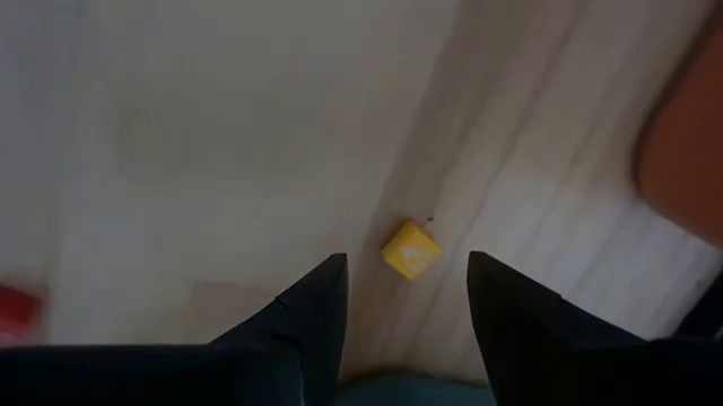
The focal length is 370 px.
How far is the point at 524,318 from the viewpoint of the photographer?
69 millimetres

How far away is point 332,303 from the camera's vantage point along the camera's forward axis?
81mm

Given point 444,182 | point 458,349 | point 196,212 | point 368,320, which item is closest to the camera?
point 196,212

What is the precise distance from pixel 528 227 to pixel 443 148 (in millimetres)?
69

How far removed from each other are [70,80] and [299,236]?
92mm

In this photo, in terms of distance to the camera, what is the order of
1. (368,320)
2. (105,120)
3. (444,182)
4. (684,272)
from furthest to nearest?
(684,272), (368,320), (444,182), (105,120)

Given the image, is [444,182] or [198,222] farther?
[444,182]

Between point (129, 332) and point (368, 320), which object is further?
point (368, 320)

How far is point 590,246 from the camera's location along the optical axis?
0.676 ft

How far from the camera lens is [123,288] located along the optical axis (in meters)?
0.14

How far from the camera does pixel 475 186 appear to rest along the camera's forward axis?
0.17 meters

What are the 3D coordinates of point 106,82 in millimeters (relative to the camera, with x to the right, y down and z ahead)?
(-81, -38, 114)

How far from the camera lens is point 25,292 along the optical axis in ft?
0.43

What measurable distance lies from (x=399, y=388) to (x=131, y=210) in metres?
0.16

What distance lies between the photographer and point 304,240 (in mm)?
155

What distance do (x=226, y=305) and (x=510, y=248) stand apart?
14.0cm

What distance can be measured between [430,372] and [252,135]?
167 millimetres

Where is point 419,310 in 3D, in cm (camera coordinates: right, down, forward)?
(2.8, 5.5, 19.0)

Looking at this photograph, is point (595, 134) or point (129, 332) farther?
point (595, 134)

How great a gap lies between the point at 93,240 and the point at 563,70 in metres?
0.20

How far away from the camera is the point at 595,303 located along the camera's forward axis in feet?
0.75

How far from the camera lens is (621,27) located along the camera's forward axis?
0.16m

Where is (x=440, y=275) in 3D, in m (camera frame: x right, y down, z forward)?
(0.038, 0.036, 0.184)
